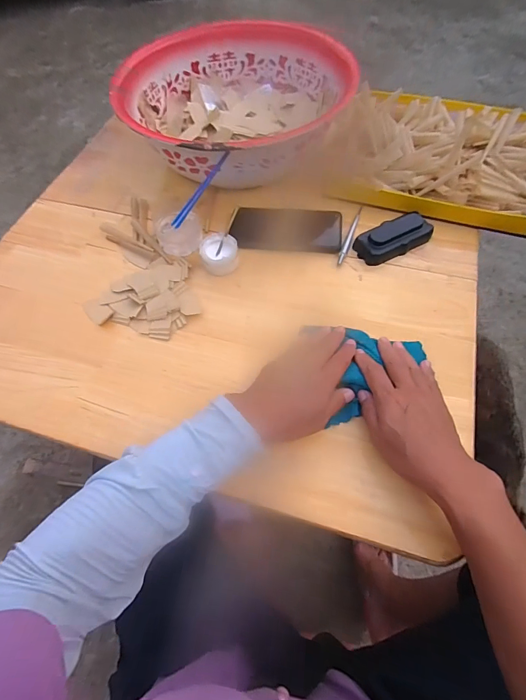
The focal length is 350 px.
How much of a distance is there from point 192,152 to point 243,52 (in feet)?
0.994

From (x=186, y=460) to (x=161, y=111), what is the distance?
605 mm

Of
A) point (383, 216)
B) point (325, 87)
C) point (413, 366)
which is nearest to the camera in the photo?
point (413, 366)

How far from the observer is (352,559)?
0.767 meters

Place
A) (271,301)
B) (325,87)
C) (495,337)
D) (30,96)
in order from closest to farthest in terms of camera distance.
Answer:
(271,301)
(325,87)
(495,337)
(30,96)

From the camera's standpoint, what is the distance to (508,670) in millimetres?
266

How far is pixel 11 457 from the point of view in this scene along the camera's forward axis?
919 mm

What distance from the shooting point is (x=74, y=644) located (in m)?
0.259

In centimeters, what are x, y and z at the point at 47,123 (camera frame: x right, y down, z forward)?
(-98.5, -103.6, 159.7)

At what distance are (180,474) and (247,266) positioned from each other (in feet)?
0.973

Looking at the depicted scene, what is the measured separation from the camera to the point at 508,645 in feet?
0.867

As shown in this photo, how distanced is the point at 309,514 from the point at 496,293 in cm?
106.7

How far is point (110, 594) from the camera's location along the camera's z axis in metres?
0.276

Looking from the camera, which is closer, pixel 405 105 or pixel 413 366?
pixel 413 366

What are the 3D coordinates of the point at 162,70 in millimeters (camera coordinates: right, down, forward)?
(-168, -468, 586)

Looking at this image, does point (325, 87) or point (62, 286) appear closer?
point (62, 286)

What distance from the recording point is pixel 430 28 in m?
1.845

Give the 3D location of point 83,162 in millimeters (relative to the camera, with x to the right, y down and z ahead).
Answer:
(-309, -324, 603)

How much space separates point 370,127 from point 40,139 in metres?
1.643

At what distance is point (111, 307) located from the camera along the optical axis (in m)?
0.460

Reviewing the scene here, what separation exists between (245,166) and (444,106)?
1.197ft

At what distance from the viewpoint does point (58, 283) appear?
19.16 inches

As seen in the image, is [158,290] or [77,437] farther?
[158,290]
